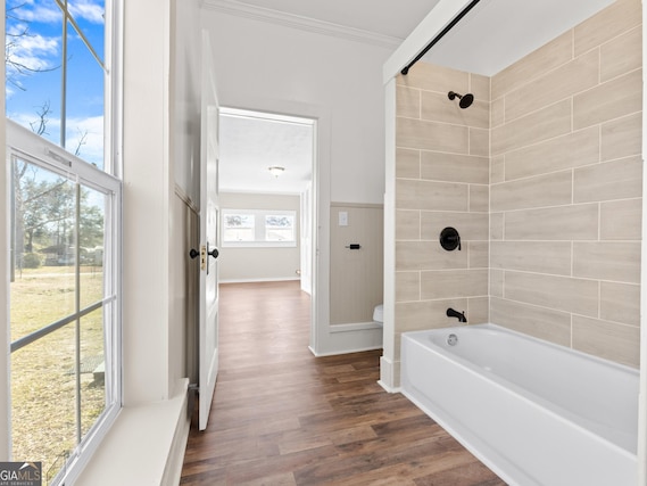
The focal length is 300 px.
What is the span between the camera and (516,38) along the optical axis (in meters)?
2.30

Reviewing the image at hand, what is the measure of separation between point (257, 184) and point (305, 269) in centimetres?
231

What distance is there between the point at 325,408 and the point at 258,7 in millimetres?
2909

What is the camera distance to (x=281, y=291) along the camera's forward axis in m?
5.92

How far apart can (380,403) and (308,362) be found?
0.76m

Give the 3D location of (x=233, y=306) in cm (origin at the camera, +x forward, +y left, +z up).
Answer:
(454, 135, -96)

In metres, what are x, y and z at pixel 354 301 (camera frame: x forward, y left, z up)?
(2.64, -0.28, -0.52)

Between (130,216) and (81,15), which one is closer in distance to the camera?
(81,15)

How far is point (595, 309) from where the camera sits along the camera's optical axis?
1545mm

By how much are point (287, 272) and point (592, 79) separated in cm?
694

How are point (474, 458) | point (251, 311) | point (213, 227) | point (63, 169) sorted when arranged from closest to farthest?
point (63, 169) → point (474, 458) → point (213, 227) → point (251, 311)

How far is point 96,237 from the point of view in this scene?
2.95 ft

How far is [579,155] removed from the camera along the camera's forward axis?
5.30 ft

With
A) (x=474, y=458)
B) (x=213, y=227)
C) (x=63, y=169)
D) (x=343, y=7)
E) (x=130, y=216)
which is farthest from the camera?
(x=343, y=7)

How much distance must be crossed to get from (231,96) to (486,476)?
8.97 ft

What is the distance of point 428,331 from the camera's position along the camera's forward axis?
198 centimetres

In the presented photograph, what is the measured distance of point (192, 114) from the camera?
5.82 ft

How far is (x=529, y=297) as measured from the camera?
1.90m

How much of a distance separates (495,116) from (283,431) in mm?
2464

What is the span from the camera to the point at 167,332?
1.06 metres

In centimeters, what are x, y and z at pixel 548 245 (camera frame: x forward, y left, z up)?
(178, -139, -1)

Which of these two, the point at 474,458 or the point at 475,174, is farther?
the point at 475,174

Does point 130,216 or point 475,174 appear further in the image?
point 475,174
